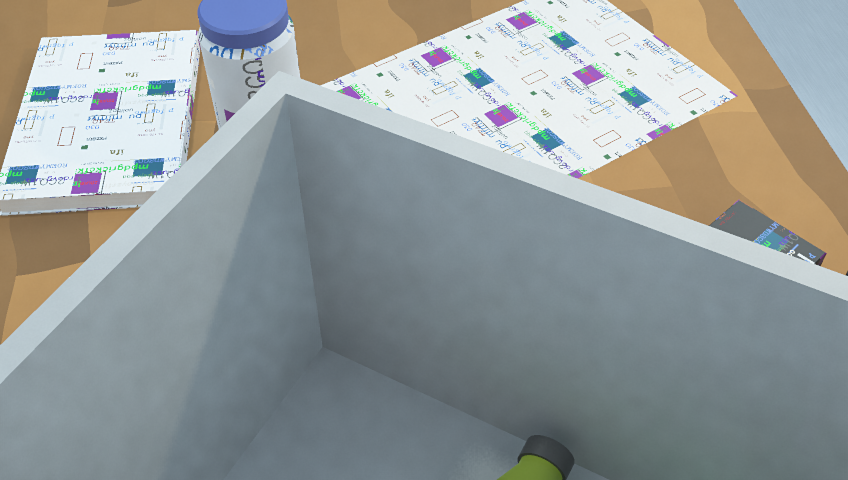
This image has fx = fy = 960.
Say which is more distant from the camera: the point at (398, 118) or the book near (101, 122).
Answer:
book near (101, 122)
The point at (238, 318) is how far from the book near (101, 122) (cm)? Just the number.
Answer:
32
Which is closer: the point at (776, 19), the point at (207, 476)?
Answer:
point at (207, 476)
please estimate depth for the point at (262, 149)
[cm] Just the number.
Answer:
48
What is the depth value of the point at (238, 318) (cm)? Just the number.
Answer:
52
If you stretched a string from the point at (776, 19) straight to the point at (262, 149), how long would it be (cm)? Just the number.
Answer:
168
